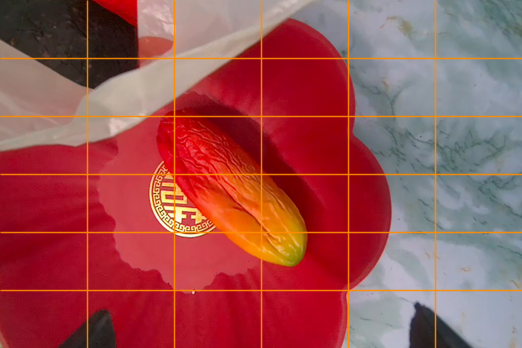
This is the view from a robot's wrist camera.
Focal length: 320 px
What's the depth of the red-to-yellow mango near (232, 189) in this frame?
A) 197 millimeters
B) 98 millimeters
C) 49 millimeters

A)

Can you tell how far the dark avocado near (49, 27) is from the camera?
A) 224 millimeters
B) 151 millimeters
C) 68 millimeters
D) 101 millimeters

B)

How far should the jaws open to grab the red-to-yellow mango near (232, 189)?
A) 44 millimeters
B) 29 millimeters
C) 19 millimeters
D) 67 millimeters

A)

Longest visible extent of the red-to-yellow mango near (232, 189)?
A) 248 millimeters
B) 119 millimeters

B)

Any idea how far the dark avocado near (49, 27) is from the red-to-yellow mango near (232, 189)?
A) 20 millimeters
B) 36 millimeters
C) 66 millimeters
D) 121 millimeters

D)

